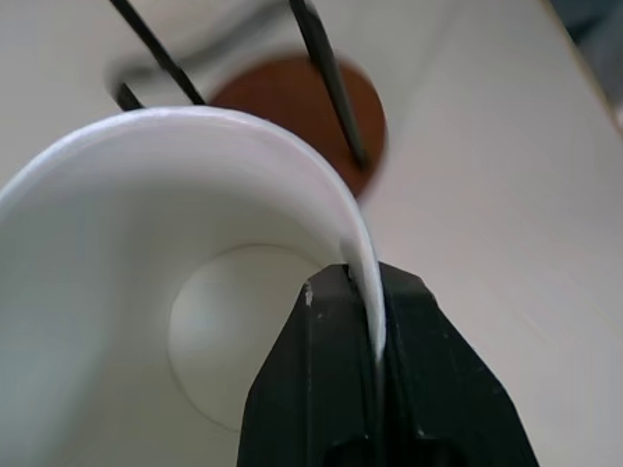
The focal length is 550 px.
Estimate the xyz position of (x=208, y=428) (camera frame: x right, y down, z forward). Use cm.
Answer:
(-2.6, 4.9, 13.7)

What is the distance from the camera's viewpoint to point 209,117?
0.080m

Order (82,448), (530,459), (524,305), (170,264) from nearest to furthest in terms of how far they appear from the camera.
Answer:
1. (530,459)
2. (82,448)
3. (170,264)
4. (524,305)

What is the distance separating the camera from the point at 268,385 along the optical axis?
64 mm

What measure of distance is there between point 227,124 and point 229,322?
79 millimetres

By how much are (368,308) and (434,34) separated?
25.4cm

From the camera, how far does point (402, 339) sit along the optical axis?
0.067 m

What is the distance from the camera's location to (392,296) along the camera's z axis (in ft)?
0.241

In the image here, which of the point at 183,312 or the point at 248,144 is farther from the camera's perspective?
the point at 183,312

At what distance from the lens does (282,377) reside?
0.213 feet

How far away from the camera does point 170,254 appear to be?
0.134m

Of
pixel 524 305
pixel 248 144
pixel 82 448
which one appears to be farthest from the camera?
pixel 524 305

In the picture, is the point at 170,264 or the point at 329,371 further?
the point at 170,264

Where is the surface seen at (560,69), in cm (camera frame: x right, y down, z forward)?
(12.1, -8.0, 26.9)

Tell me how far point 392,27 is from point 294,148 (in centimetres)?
24.5

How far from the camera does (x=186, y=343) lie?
0.147m

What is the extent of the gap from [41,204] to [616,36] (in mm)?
455

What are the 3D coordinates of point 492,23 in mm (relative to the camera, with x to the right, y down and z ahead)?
(93, -109, 287)

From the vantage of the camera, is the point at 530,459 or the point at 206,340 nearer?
the point at 530,459

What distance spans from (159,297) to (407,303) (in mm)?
86

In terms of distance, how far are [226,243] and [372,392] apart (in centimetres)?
8.4

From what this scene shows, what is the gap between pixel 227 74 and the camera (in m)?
0.304

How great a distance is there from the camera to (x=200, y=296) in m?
0.149
